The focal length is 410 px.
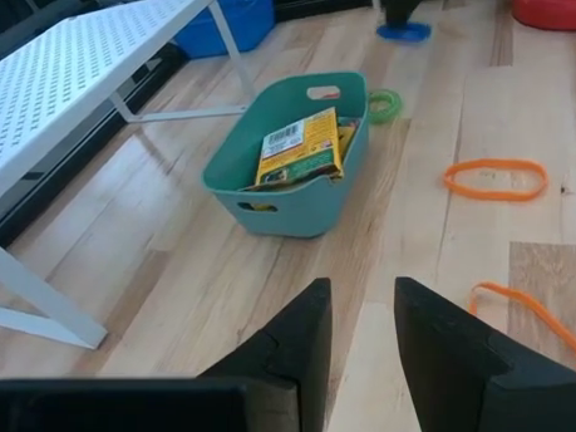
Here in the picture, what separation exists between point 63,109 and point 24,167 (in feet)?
0.158

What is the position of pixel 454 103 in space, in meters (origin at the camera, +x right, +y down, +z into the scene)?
(0.158, -0.107, 0.372)

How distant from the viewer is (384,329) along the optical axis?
9.54 inches

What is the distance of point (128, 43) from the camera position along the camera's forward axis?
0.351 metres

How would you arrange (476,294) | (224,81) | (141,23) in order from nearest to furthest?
(476,294) → (141,23) → (224,81)

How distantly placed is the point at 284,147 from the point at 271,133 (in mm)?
37

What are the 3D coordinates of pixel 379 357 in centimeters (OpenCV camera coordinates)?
(5.4, 8.3, 23.2)

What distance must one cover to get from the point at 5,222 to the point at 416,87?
467 millimetres

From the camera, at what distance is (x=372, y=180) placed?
0.339 meters

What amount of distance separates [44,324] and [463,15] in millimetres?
557

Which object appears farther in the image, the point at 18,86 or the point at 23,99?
the point at 18,86

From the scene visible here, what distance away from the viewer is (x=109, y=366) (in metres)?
0.300

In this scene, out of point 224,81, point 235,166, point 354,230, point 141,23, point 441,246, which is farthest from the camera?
point 224,81

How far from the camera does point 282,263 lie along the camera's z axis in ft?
1.016

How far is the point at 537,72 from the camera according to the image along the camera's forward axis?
363 mm

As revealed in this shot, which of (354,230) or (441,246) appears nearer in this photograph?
(441,246)

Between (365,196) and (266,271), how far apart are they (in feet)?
0.327

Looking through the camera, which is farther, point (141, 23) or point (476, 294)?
point (141, 23)

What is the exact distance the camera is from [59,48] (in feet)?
1.355

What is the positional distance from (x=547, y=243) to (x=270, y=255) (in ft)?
0.639

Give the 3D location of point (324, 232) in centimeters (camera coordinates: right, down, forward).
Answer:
(2.9, 1.3, 31.6)

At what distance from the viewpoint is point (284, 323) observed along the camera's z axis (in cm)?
7.7

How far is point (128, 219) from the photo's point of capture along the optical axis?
1.385 feet
